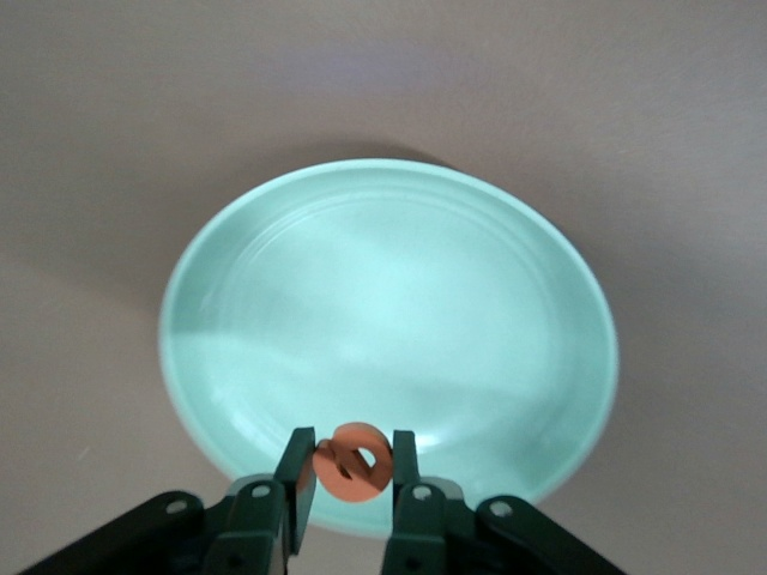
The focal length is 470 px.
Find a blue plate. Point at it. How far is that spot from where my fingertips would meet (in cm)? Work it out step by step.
Where the fingertips would meet: pixel (355, 458), depth ≈ 16.4 cm
Blue plate: pixel (392, 294), depth ≈ 20.8 cm
Forward = object depth - fingertip depth = 20.8 - 16.4 = 4.4 cm
Right of the fingertips ≈ 1.3 cm
Down from the fingertips ≈ -5.8 cm
Total distance = √(forward² + right² + down²) = √(4.4² + 1.3² + (-5.8)²) = 7.4 cm
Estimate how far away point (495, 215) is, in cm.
17.9
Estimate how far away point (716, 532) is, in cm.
26.4
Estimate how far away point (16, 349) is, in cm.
25.1
